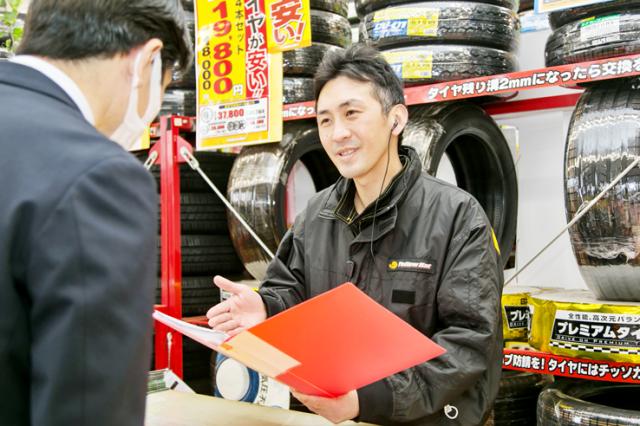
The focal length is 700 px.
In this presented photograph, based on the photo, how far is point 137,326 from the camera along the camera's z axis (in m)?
0.76

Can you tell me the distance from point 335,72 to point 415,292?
69 cm

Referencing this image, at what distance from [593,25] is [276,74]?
4.41 ft

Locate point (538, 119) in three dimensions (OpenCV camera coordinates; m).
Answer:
(1.15, -0.49, 3.67)

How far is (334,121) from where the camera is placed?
2.04 m

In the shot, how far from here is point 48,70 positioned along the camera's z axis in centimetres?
86

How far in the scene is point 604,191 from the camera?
233 centimetres

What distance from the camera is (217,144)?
11.1ft

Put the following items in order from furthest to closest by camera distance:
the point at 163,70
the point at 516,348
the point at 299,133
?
the point at 299,133 > the point at 516,348 > the point at 163,70

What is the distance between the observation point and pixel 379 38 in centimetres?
307

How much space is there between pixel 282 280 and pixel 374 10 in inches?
65.2

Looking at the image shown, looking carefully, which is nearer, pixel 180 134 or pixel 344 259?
pixel 344 259

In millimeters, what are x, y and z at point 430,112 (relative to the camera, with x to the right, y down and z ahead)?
(476, -433, 3014)

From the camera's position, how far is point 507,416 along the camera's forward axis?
10.1 feet

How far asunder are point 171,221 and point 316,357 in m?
2.44

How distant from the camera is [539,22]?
451cm

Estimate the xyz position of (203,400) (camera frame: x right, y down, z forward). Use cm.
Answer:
(-30, 48, 179)

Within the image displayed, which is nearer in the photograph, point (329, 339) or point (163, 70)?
point (163, 70)

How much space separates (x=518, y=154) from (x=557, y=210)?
1.22 feet

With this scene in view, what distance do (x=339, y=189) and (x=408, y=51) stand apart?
1.18 metres

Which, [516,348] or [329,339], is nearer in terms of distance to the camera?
[329,339]

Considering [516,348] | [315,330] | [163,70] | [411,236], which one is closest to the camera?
[163,70]

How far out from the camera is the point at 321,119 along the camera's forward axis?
6.84ft
